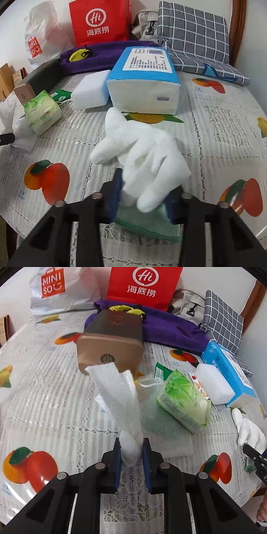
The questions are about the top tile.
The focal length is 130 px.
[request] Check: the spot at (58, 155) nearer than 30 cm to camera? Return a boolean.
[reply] true
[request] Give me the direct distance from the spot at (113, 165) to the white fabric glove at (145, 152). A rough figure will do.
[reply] 4 cm
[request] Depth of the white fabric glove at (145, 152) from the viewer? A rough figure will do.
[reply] 10 cm
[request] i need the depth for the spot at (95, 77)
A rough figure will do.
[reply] 18 cm
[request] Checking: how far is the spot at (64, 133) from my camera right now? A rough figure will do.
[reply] 16 cm
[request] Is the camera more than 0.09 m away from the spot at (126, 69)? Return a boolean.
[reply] true
